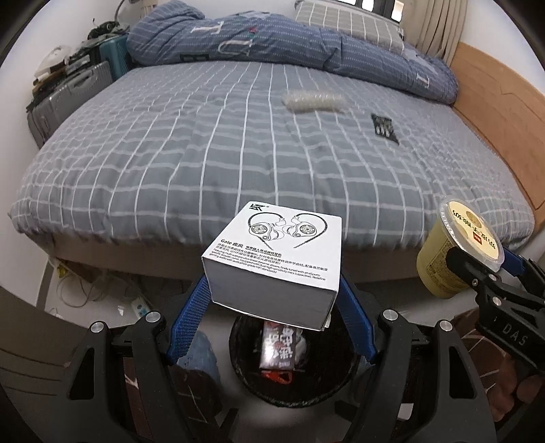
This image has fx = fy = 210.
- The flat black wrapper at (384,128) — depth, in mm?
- 404 mm.
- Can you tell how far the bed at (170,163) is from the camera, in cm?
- 26.9 cm.
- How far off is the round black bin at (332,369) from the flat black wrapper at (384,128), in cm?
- 58.1 cm.
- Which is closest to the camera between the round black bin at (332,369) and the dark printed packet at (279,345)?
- The round black bin.
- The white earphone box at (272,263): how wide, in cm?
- 6.9 cm.
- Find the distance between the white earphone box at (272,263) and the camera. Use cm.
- 10.2 cm.
